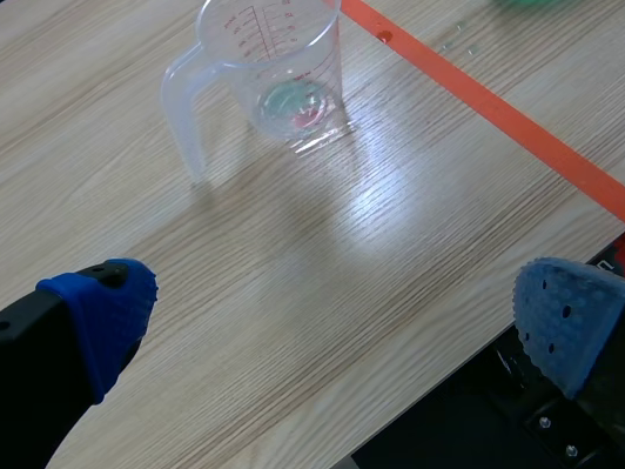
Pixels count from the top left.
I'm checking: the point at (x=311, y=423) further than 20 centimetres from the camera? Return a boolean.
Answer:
True
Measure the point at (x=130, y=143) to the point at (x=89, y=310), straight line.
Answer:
33 centimetres.
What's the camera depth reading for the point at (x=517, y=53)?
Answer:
35 centimetres.
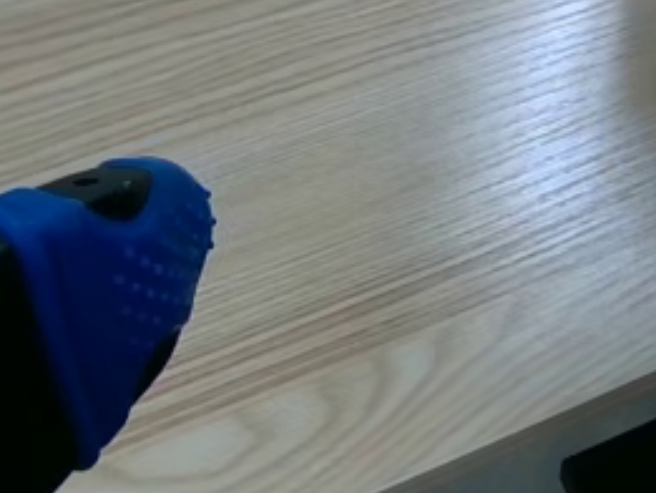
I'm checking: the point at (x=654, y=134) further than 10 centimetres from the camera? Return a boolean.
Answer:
True
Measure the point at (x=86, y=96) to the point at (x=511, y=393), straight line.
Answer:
16 centimetres.
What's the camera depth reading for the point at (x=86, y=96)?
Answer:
33 centimetres.
